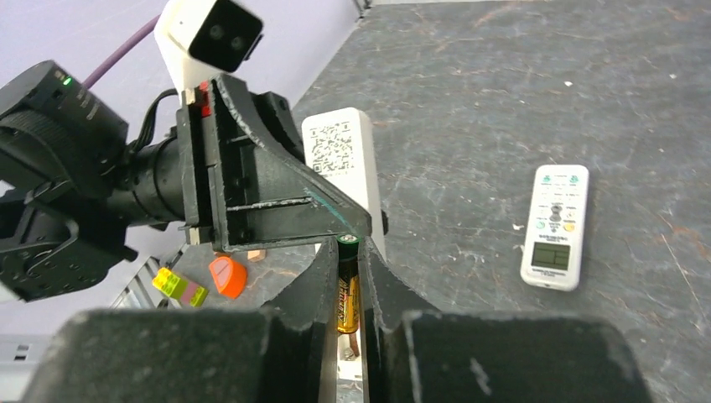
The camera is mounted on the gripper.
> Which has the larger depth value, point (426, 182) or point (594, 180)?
point (426, 182)
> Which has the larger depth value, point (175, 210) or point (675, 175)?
point (675, 175)
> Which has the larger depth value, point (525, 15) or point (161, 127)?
point (161, 127)
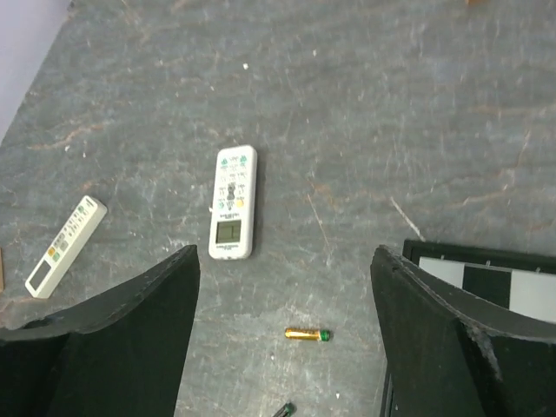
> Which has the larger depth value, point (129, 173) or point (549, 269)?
point (129, 173)
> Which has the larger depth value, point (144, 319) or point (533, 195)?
point (533, 195)
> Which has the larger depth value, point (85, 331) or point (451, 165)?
point (451, 165)
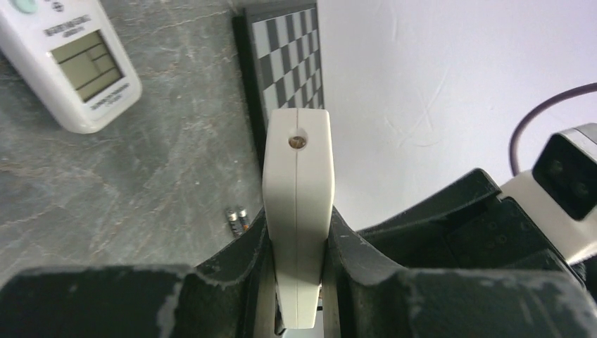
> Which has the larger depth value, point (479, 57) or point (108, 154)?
point (479, 57)
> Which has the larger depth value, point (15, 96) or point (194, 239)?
point (194, 239)
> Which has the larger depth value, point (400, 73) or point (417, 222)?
point (400, 73)
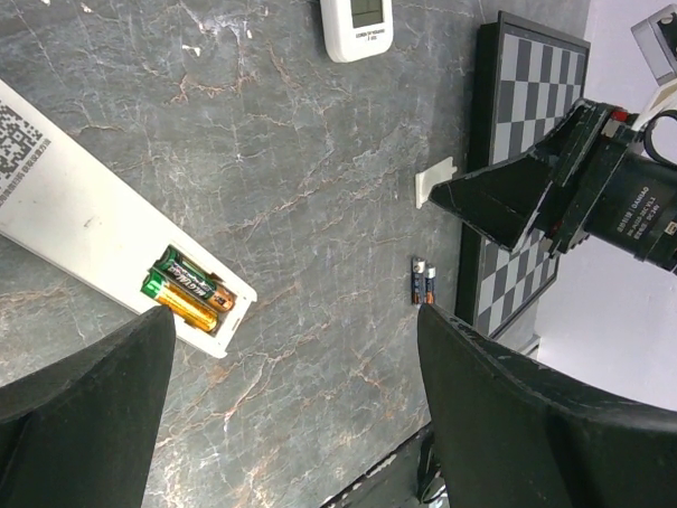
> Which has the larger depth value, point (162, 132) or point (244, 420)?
point (244, 420)
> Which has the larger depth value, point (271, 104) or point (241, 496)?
point (241, 496)
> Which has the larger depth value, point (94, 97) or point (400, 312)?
point (400, 312)
